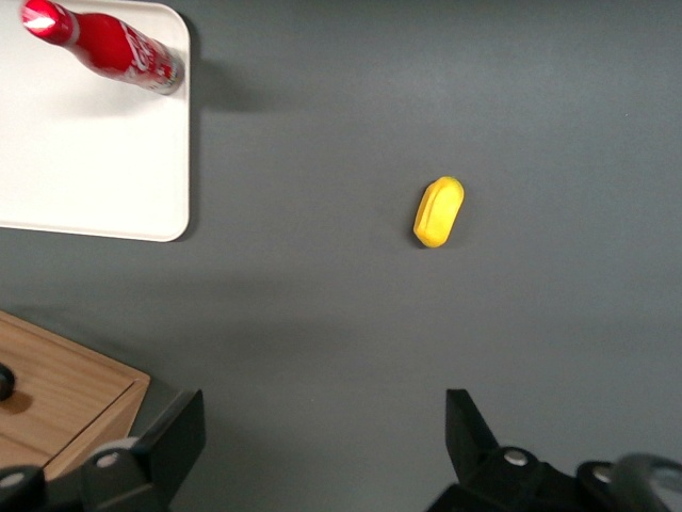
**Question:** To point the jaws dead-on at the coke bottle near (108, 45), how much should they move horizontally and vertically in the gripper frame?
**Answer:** 0.19 m to the left, then 0.21 m up

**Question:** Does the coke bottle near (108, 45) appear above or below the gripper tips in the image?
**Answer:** above

